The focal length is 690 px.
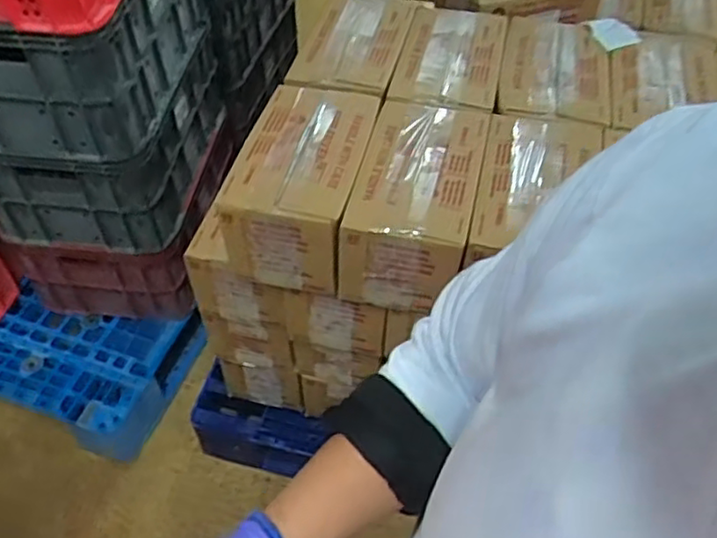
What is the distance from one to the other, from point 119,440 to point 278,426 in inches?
14.10

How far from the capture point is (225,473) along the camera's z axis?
144.0 centimetres

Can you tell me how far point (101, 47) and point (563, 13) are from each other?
0.87 m

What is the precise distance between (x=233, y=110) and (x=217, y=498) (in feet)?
2.91

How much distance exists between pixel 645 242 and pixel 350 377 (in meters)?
1.02

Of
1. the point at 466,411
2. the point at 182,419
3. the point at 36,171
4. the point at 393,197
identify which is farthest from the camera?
the point at 182,419

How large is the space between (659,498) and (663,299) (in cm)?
6.0

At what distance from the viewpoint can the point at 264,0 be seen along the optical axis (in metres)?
1.68

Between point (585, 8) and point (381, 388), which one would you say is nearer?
point (381, 388)

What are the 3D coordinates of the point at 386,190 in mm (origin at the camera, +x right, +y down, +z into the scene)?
(37, -106, 925)

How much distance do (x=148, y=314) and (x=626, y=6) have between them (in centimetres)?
127.9

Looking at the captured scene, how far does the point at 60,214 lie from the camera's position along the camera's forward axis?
1243 millimetres

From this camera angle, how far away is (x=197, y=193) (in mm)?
1515

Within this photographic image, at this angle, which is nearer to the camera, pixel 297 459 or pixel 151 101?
pixel 151 101

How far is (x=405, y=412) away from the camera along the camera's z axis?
0.44m

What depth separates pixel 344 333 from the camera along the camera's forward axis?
109.0 centimetres

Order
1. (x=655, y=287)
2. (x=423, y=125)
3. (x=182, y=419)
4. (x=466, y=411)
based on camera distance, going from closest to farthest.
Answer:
(x=655, y=287), (x=466, y=411), (x=423, y=125), (x=182, y=419)

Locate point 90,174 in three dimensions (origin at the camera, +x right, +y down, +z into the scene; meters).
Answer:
(-0.451, -0.159, 1.157)

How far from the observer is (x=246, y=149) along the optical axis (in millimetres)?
947

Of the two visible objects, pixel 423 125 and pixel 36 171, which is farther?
pixel 36 171

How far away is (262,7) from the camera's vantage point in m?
1.68

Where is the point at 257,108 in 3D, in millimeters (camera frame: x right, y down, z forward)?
(-262, -417, 1788)

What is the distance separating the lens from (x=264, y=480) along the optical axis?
1435 millimetres
